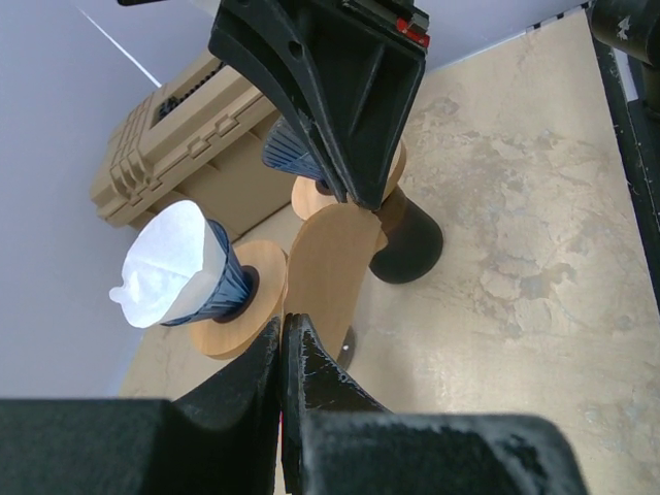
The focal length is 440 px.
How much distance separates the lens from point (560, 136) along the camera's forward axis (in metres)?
0.486

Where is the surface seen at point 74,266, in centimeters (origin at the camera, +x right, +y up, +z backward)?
(-40.7, -3.0, -68.9)

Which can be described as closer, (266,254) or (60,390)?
(266,254)

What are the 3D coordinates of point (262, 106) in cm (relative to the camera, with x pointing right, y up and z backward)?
(-8.5, 17.7, -55.6)

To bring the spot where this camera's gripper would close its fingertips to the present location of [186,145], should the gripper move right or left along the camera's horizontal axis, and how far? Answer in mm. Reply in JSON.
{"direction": "left", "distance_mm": 178}

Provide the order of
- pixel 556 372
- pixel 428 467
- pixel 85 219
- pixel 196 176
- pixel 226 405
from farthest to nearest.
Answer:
pixel 85 219 > pixel 196 176 > pixel 556 372 > pixel 226 405 > pixel 428 467

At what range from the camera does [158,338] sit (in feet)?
2.323

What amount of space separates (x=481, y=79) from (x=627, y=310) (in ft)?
1.276

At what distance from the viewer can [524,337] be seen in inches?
15.10

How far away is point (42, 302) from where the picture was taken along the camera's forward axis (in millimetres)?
641

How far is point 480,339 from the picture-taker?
40.5 centimetres

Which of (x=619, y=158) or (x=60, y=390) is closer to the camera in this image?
(x=619, y=158)

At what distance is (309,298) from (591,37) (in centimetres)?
57.0

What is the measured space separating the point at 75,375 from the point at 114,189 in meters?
0.297

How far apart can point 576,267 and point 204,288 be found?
1.040ft

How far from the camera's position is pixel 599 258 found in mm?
386

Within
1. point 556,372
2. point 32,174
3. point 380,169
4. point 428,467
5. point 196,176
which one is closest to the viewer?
point 428,467

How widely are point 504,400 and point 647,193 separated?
22.1 centimetres

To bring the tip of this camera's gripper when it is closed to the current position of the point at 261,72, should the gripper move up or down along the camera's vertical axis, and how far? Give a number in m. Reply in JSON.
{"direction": "up", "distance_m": 0.115}

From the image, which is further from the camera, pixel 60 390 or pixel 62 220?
pixel 62 220

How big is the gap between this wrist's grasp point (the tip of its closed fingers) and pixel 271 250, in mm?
270

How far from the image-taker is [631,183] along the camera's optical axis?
40.9 cm

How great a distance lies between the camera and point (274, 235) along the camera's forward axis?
2.239 ft

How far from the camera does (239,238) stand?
2.407 ft

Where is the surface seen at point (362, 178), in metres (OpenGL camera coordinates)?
(0.016, 0.033, -0.216)

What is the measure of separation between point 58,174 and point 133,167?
0.197 meters

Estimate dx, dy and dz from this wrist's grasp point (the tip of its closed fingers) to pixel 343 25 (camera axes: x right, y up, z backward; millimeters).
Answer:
(19, 129, -58)
